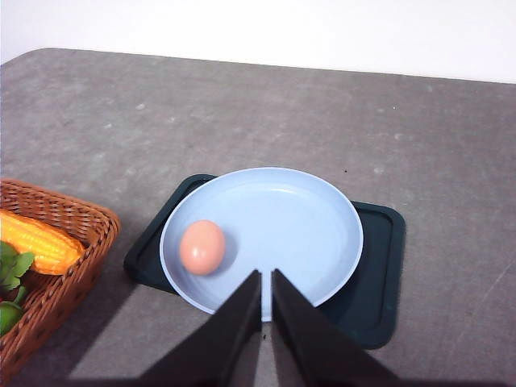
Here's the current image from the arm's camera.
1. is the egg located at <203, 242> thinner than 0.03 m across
nope
